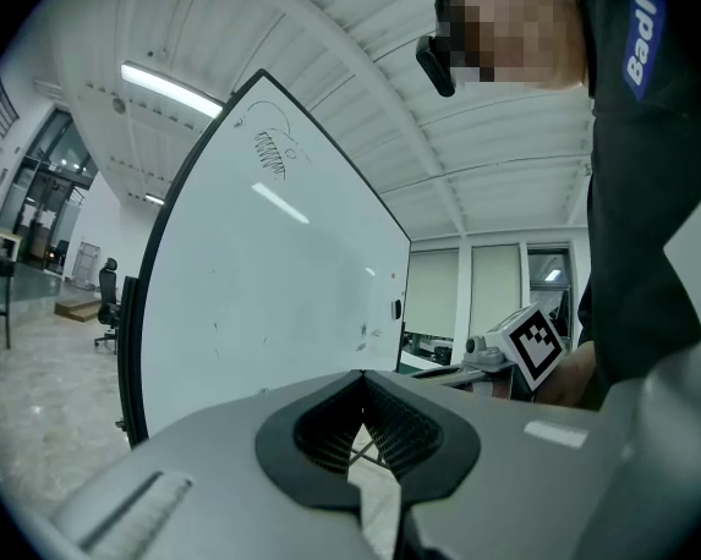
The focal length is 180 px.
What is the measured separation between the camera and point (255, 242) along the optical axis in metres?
0.373

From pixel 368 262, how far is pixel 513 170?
2234mm

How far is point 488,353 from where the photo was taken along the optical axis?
0.530 feet

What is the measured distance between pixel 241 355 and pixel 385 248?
76.7cm

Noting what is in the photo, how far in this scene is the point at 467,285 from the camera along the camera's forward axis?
2775mm

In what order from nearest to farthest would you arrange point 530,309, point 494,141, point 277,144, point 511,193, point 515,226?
point 530,309 < point 277,144 < point 494,141 < point 511,193 < point 515,226

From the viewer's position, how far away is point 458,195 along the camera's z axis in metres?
2.218

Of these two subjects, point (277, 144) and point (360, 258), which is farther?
point (360, 258)

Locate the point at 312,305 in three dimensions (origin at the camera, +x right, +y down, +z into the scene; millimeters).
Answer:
(-108, 71, 517)

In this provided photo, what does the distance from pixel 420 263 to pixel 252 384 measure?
12.069 ft

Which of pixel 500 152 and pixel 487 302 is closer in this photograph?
pixel 500 152

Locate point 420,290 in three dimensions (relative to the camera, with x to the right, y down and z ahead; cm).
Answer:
(136.6, 20.3, 347.8)

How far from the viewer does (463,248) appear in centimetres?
297.1

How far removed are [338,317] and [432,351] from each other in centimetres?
315.8

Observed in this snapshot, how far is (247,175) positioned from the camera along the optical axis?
34.2cm

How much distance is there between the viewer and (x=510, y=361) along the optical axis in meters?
0.137

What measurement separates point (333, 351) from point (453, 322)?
3.047 m

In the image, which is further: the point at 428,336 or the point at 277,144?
the point at 428,336

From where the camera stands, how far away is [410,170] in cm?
201.6

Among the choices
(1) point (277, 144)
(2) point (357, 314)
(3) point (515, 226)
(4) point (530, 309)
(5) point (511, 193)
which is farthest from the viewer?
(3) point (515, 226)

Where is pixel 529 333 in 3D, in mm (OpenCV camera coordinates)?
(175, 53, 134)

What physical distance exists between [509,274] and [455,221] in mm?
1270

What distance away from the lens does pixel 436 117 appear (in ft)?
4.136
